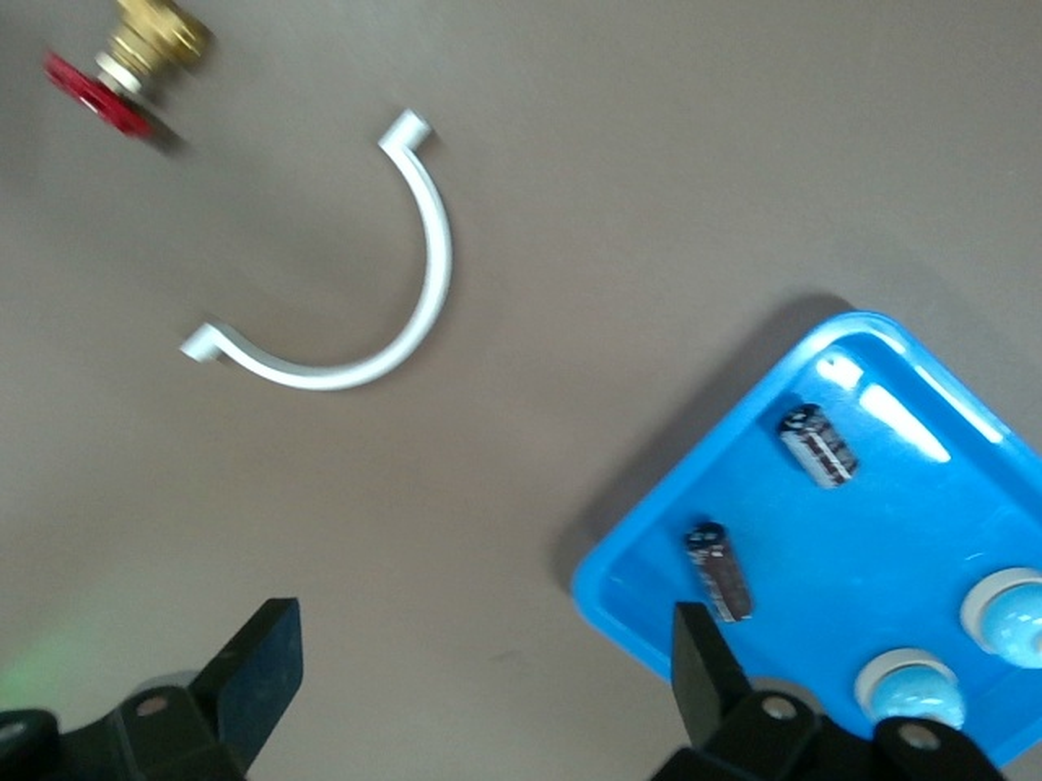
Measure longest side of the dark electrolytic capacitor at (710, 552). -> about 0.066 m
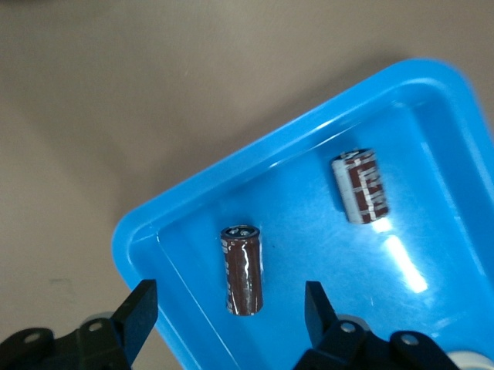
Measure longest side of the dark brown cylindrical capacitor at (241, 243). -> about 0.066 m
